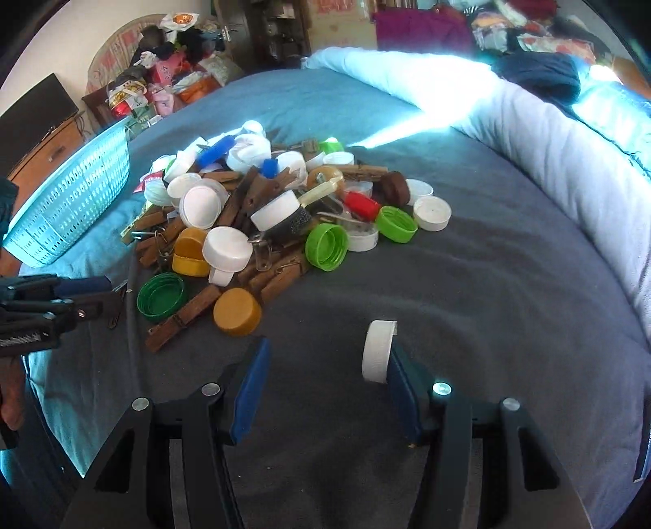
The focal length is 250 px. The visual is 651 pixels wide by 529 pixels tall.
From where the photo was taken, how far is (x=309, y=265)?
0.153 meters

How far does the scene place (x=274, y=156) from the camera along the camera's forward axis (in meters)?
0.202

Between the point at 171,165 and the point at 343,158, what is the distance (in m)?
0.159

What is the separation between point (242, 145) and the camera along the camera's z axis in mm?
189

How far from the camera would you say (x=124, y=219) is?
220 mm

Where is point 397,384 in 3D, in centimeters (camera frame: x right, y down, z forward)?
(2.8, 4.1, 8.5)

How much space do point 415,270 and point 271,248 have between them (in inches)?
3.48

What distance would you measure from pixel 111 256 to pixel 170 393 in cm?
17.3

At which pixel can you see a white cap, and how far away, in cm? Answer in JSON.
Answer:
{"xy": [378, 349], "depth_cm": 9.8}

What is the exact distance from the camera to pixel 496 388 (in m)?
0.092

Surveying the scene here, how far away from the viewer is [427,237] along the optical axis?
162mm

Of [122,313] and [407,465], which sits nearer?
[407,465]

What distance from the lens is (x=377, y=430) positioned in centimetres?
9.3

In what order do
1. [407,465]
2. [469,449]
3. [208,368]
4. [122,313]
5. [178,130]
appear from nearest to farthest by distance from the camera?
[469,449] < [407,465] < [208,368] < [122,313] < [178,130]

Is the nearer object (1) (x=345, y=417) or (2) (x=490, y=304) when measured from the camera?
(1) (x=345, y=417)

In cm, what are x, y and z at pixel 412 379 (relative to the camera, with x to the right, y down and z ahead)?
(3.1, 3.7, 7.8)

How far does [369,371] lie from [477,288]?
8.7 centimetres

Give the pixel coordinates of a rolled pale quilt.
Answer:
(549, 138)

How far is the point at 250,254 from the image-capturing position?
14.4 cm
